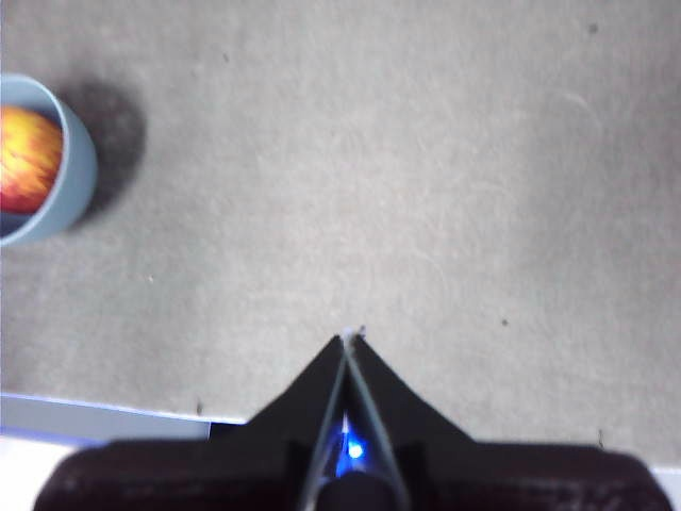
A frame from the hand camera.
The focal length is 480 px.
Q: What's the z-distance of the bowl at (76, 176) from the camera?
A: About 32.5 cm
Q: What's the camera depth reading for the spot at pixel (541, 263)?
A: About 28.7 cm
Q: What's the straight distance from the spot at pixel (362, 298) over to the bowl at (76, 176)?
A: About 21.0 cm
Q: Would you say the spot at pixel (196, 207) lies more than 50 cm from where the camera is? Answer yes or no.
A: No
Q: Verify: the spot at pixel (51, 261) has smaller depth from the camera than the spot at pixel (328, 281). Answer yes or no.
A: No
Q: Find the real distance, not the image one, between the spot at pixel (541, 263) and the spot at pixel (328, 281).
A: About 13.3 cm
